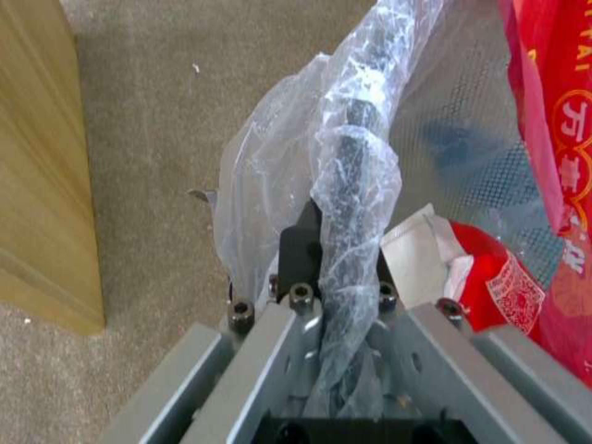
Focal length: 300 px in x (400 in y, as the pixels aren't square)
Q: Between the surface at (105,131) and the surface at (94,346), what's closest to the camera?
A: surface at (94,346)
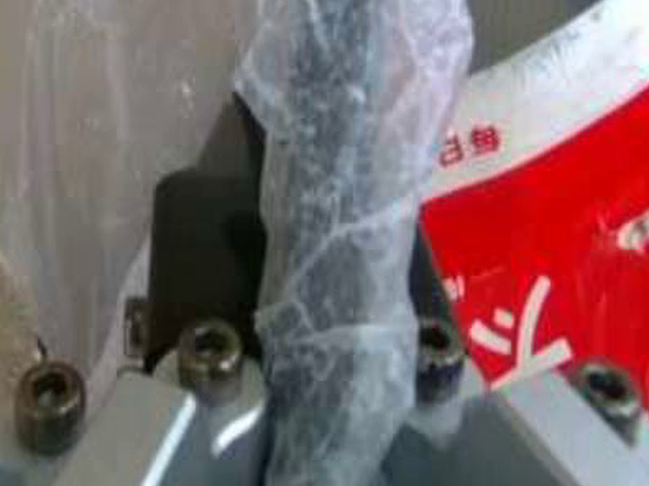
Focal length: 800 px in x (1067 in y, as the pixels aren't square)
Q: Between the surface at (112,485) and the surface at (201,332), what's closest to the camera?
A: surface at (112,485)
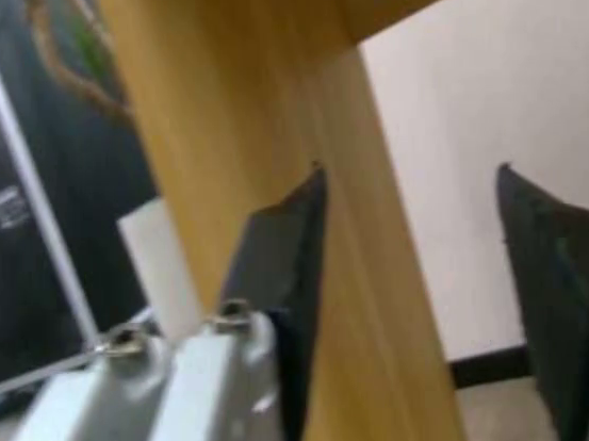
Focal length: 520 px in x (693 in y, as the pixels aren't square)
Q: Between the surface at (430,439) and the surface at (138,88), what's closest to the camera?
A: surface at (138,88)
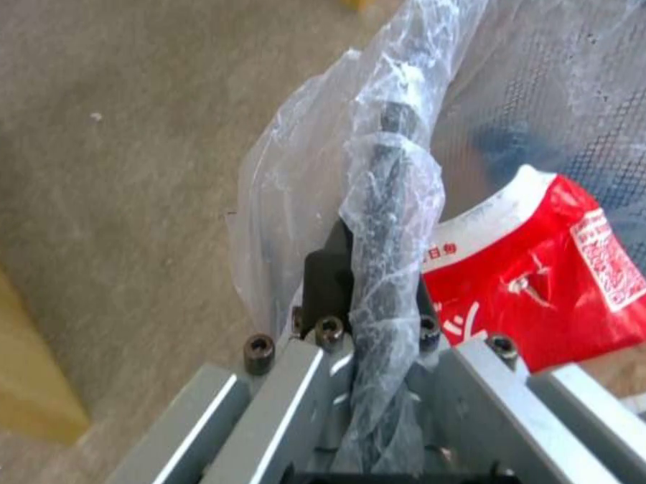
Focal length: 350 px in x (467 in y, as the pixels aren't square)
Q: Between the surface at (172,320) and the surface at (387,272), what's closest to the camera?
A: surface at (387,272)
